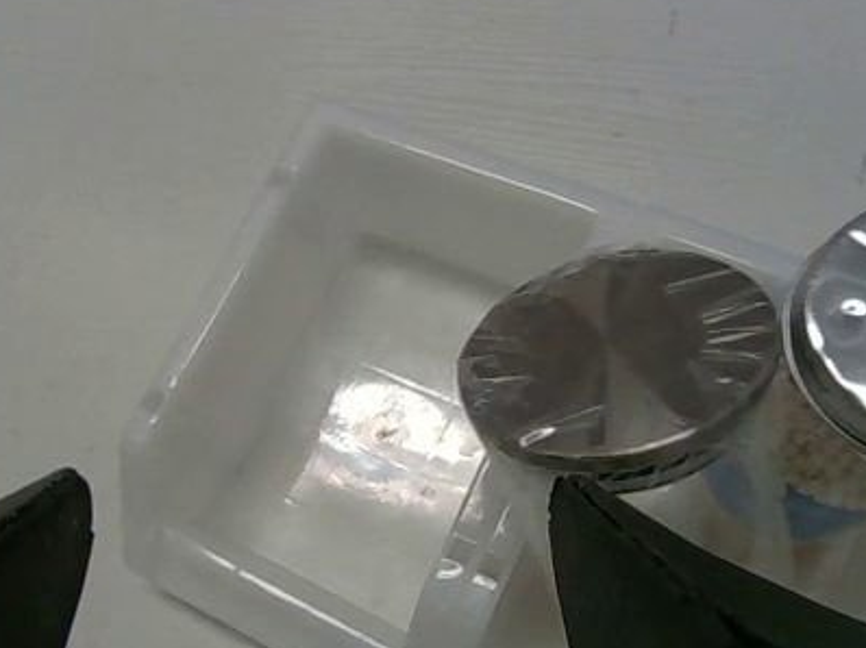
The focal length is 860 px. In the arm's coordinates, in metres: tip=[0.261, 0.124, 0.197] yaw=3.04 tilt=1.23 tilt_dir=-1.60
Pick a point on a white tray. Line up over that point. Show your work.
White tray: pixel (314, 494)
Where the gripper would land: (437, 600)
Offset right in the picture: about -0.047 m
Offset up in the picture: about 0.041 m
Picture right, in the arm's axes = (cos(yaw), sin(yaw)) = (cos(3.04), sin(3.04)) = (-0.995, 0.101)
Picture up, in the arm's axes = (-sin(yaw), cos(yaw)) = (-0.101, -0.995)
Move = offset right * picture right + offset up * picture up = -0.047 * (-0.995, 0.101) + 0.041 * (-0.101, -0.995) = (0.043, -0.046) m
Target = tip + move = (0.261, 0.124) + (0.043, -0.046) = (0.304, 0.078) m
Distance to move = sqrt(0.043^2 + (-0.046)^2) = 0.063 m
Already lined up (within 0.02 m)? 0.063 >= 0.02, so no
